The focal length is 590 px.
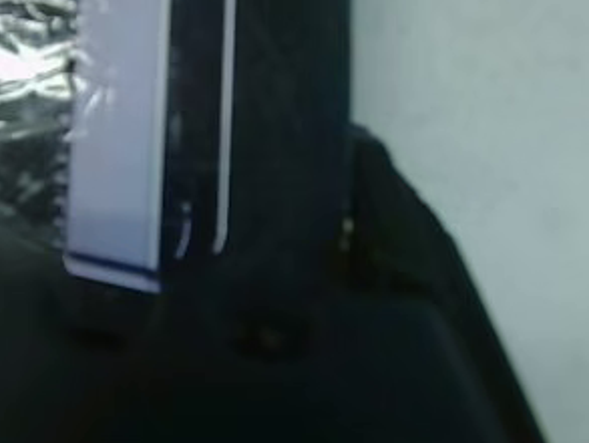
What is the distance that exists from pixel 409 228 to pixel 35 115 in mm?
56

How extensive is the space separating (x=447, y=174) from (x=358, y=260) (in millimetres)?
38

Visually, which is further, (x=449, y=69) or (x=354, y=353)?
(x=449, y=69)

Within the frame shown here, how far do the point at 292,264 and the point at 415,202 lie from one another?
0.022 meters

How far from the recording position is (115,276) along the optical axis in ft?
0.257

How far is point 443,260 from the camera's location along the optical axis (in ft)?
0.288

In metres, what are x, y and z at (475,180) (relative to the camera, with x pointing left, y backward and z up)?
(-0.032, -0.121, 0.008)

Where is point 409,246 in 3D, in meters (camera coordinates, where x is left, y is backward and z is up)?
(-0.015, -0.088, -0.003)

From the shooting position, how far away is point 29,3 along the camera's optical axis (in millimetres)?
78

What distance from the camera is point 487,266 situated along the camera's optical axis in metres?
0.121

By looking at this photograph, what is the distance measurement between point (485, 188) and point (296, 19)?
0.053 meters

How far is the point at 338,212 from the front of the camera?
0.295 ft

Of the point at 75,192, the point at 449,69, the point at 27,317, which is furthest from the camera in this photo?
the point at 449,69

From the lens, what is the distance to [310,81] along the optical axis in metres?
0.088

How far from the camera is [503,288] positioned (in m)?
0.121

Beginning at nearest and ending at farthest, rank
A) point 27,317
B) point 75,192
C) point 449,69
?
point 27,317 < point 75,192 < point 449,69

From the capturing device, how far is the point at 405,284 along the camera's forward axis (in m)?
0.083

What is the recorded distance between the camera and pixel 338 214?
90 millimetres

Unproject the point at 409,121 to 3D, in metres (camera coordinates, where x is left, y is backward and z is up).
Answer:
(-0.021, -0.118, 0.019)

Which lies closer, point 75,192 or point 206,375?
point 206,375

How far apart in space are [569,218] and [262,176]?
0.222 ft
